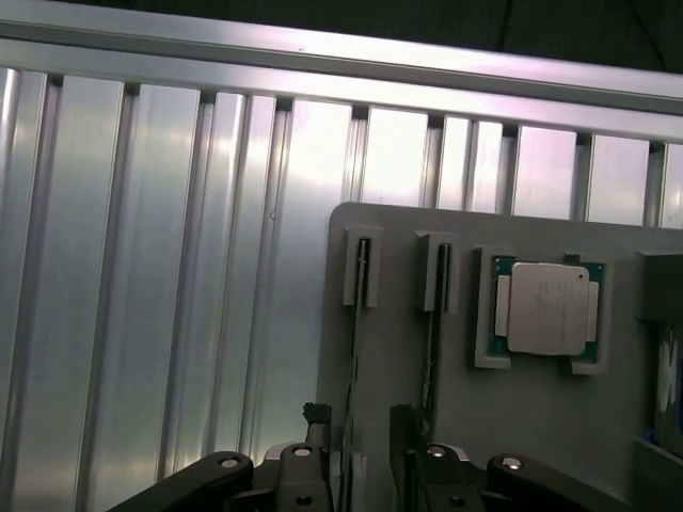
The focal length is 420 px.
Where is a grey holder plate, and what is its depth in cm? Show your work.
Location: (574, 421)
Opposite edges: (321, 353), (654, 380)
Size in the image = √((654 - 321)² + (380 - 353)²) = 334 px
Real size ≈ 16.9 cm
Distance from the camera = focal length · real size / size in the image = 420 · 16.9 / 334 = 21.3 cm
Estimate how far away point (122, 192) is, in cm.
21.4
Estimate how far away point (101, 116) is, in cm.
21.4
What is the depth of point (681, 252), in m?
0.21
